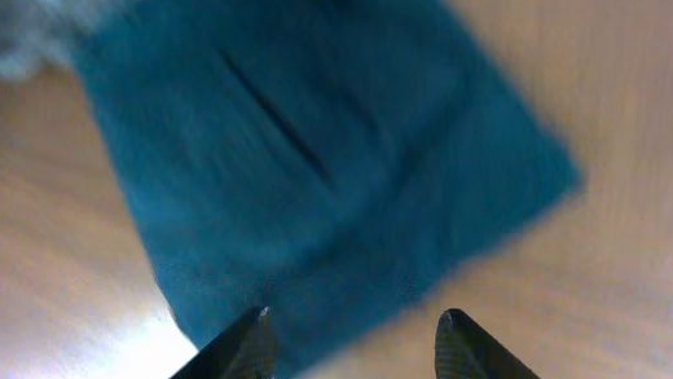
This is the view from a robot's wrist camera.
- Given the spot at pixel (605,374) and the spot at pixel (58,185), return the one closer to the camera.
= spot at pixel (605,374)
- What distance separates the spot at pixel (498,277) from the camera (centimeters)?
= 23.7
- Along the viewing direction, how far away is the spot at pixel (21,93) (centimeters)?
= 49.9
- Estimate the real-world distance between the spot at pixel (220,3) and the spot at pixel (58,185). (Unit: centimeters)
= 26.2
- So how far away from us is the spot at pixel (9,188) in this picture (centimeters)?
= 48.0
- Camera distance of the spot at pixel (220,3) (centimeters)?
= 33.3
